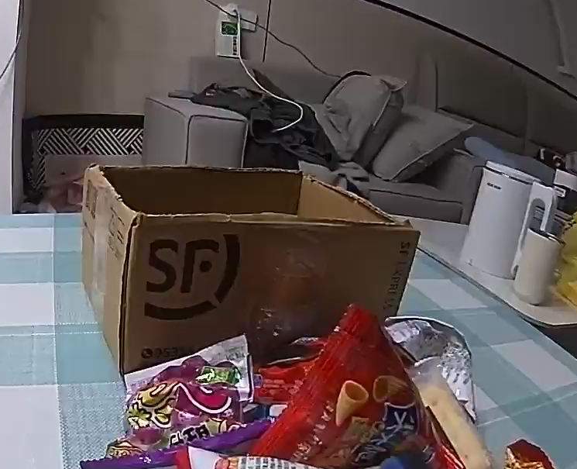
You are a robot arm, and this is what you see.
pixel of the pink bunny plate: not in this picture
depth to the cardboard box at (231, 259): 1 ft
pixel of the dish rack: no dish rack visible
